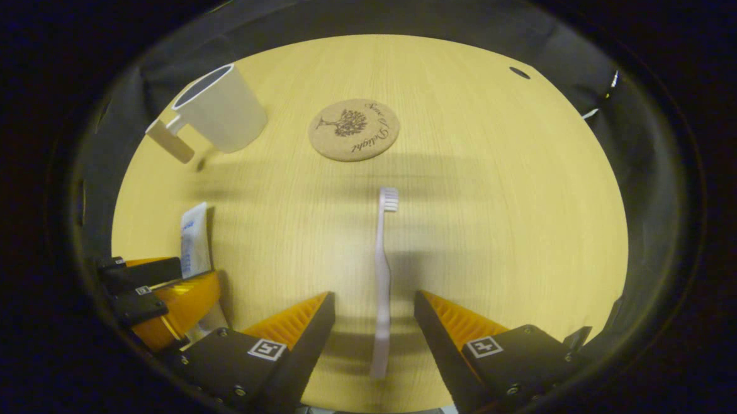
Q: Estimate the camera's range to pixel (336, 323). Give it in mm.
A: The camera is 140 millimetres from pixel (336, 323).
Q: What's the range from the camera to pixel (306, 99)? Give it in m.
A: The depth is 0.219 metres.
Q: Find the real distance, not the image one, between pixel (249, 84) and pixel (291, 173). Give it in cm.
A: I'd say 27.4 centimetres.
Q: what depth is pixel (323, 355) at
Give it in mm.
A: About 130 millimetres from the camera.
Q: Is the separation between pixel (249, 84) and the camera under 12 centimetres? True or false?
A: False.
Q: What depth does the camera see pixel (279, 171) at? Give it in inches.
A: That's 7.3 inches.
